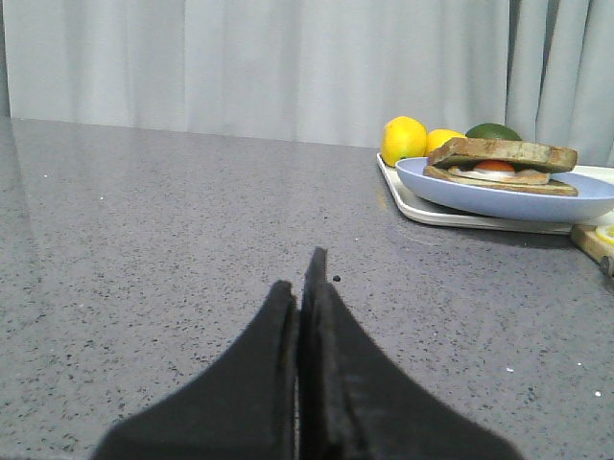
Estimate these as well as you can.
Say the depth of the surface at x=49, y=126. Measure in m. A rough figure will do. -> around 0.75 meters
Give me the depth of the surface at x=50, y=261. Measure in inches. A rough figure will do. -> around 13 inches
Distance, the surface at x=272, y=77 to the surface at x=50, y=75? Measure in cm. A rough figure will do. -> around 35 centimeters
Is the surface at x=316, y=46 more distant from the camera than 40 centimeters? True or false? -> true
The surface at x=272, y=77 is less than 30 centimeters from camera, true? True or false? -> false
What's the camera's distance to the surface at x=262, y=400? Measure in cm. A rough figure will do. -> around 7 centimeters
